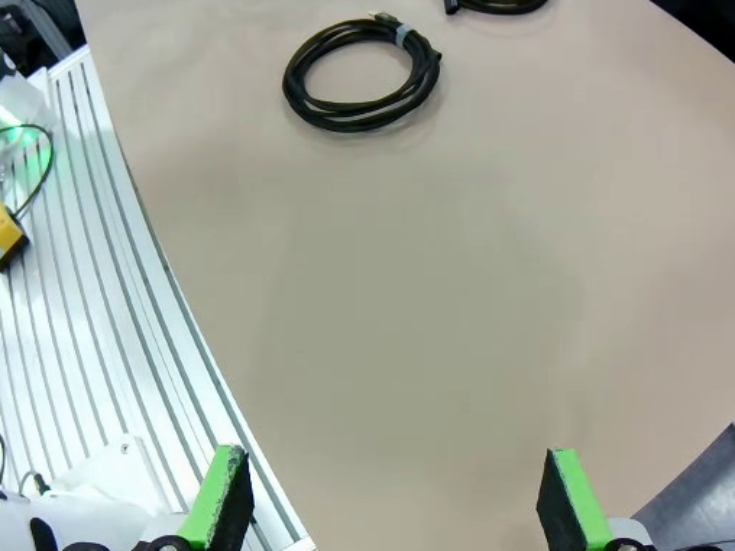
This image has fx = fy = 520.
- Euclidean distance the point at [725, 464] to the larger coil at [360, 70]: 120.0 centimetres
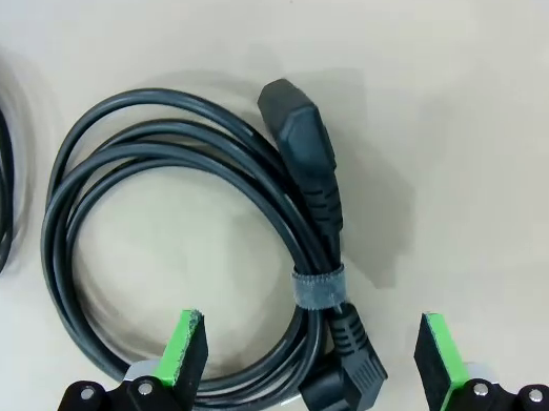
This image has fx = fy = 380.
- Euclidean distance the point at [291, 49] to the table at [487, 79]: 8.5 centimetres
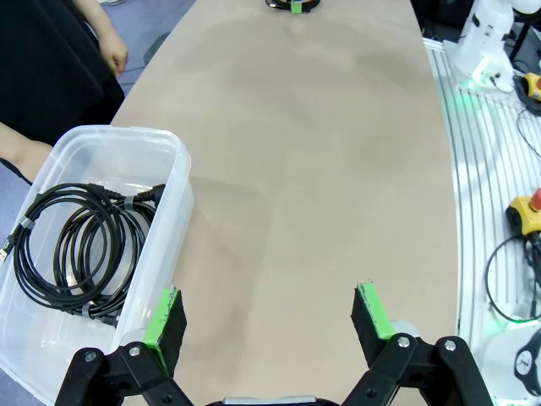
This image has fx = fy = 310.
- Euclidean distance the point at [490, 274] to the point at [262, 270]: 46.1 centimetres
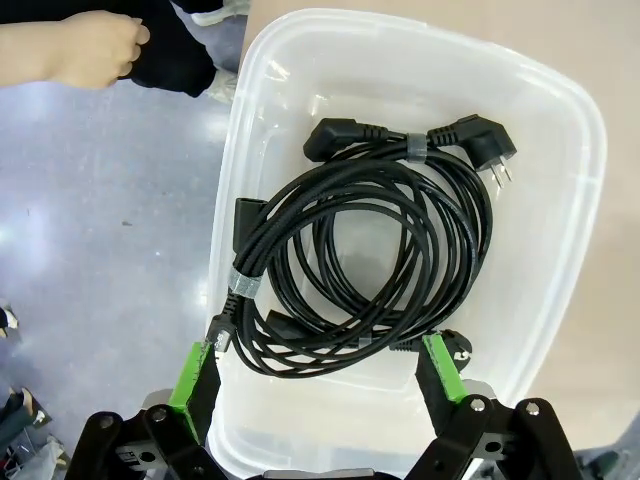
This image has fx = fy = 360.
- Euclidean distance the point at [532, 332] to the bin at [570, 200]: 8.8 centimetres
